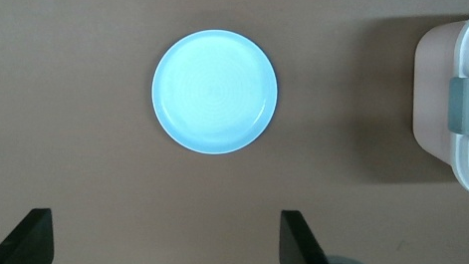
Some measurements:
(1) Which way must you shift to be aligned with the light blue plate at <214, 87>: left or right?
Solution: right
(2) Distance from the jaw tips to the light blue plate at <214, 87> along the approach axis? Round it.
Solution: about 43 centimeters
